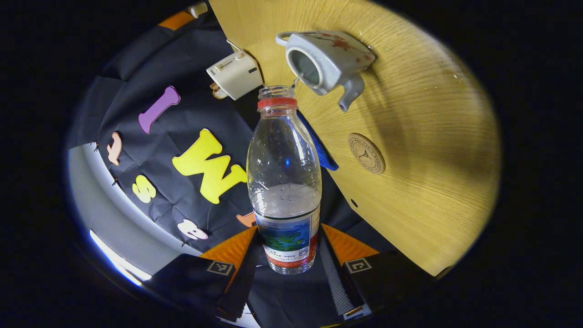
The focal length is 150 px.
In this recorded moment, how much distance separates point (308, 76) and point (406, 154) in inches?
5.64

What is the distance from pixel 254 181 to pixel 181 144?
0.686m

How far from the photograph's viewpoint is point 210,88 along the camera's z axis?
49.9 centimetres

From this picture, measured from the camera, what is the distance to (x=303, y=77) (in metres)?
0.099

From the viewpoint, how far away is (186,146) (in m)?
0.554

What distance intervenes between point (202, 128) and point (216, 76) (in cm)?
31.4

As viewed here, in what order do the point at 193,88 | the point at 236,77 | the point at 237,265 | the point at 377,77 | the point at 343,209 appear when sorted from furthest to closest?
the point at 343,209 → the point at 193,88 → the point at 236,77 → the point at 377,77 → the point at 237,265

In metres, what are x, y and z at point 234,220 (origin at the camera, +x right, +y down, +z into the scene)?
(-0.323, 0.349, 0.743)

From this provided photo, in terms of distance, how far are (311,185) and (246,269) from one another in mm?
80

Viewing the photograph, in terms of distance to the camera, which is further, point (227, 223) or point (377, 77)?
point (227, 223)

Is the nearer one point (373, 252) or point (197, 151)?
point (373, 252)

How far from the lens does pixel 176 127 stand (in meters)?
0.519

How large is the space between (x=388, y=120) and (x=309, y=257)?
18.0cm

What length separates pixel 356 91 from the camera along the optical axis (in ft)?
0.281

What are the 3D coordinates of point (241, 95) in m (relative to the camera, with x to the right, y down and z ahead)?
(-0.187, -0.312, 0.473)

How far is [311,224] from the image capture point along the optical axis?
0.103 m

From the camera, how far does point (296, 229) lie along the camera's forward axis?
0.097 metres

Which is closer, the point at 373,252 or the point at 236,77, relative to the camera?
the point at 373,252

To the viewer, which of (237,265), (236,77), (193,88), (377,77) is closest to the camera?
(237,265)

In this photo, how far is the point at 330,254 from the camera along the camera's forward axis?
81mm

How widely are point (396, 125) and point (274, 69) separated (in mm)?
366

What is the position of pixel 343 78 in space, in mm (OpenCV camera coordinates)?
(34, -65, 74)

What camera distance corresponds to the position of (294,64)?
0.301 feet
